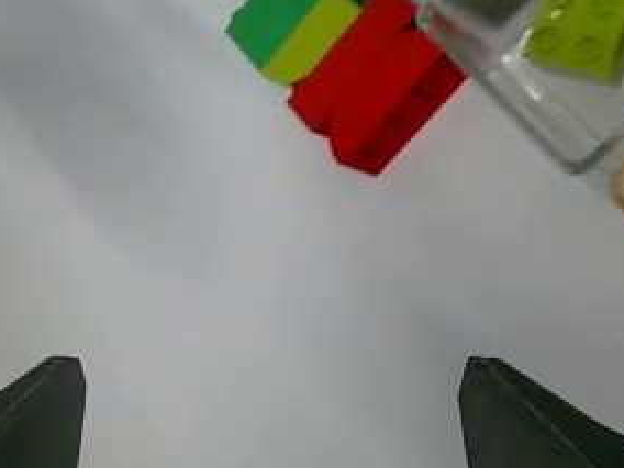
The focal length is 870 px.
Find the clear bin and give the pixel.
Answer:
(603, 146)

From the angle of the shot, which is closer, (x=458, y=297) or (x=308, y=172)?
(x=458, y=297)

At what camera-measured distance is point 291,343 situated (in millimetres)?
375

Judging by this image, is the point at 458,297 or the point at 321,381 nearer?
the point at 458,297

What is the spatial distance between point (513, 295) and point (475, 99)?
7.8 cm

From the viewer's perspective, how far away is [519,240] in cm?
32.7

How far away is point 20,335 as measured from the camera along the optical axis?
18.35 inches

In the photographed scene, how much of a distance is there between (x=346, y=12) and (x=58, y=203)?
20.4cm

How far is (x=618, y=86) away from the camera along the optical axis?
0.313 m

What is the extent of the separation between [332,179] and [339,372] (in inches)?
3.23

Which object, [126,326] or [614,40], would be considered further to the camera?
[126,326]

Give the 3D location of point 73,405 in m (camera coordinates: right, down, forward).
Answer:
(-0.041, 0.029, 0.145)

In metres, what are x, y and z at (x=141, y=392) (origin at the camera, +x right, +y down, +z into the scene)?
(-0.083, 0.077, 0.416)

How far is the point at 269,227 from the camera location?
0.387m

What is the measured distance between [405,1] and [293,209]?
0.103 meters

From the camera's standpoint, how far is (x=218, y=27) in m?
0.415

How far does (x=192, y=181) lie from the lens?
16.29 inches

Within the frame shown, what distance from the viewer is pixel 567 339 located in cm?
31.4
